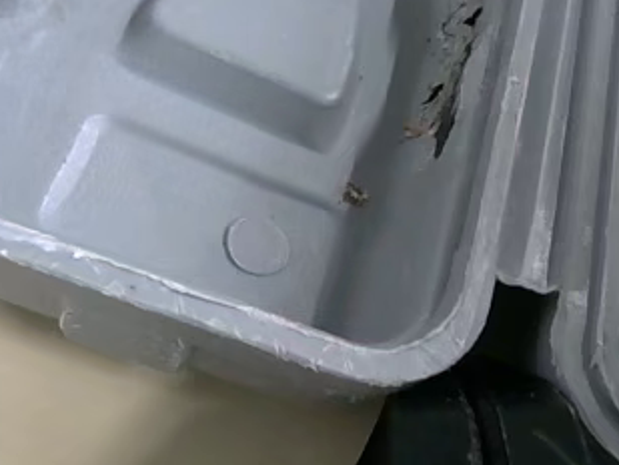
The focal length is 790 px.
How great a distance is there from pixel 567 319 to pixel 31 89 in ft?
0.228

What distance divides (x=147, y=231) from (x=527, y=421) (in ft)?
0.166

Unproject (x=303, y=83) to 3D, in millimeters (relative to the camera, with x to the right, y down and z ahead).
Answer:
(0, -20, 109)

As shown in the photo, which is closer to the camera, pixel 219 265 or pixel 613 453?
pixel 613 453

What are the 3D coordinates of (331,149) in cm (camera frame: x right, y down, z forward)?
(0.3, -1.1, 10.9)

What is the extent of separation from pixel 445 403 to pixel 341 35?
2.31 inches

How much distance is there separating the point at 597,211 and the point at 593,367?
0.019m

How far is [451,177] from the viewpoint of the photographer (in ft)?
0.289

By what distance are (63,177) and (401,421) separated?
5.1 cm

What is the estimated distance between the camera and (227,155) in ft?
0.344

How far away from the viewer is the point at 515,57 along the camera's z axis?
3.60 inches

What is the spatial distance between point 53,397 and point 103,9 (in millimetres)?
51

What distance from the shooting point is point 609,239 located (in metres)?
0.084

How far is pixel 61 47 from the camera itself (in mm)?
105

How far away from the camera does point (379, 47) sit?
0.383 ft

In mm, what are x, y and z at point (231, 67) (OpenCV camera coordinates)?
(-10, -21, 108)

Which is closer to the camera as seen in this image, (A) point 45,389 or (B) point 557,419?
(B) point 557,419

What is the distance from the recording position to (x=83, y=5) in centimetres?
10.9

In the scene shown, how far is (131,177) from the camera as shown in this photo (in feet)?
0.329

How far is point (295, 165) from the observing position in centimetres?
10.7
